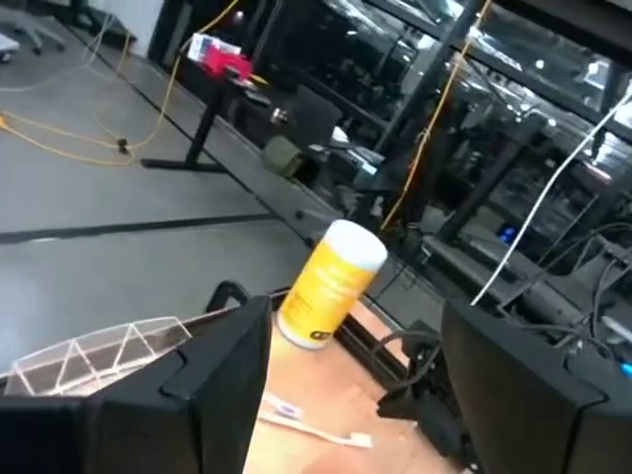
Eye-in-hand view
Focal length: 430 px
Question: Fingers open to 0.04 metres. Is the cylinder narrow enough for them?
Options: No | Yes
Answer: No

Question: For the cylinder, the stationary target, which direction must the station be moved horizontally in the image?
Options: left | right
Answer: right

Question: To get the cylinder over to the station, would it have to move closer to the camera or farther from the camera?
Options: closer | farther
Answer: closer

